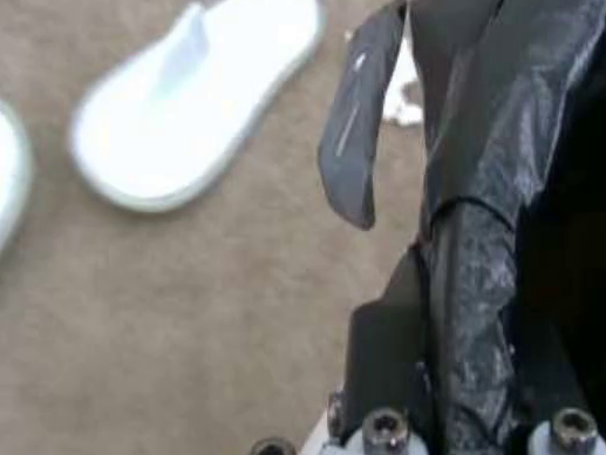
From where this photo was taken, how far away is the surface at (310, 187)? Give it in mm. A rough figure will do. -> approx. 520 mm
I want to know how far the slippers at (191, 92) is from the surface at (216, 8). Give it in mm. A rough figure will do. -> approx. 94 mm
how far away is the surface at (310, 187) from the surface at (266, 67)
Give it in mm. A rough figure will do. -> approx. 90 mm
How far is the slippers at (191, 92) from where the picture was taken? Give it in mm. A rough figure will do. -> approx. 487 mm
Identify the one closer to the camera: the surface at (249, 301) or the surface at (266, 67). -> the surface at (249, 301)
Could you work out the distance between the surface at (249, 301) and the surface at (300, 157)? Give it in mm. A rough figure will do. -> approx. 122 mm
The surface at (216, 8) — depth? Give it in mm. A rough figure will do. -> approx. 552 mm
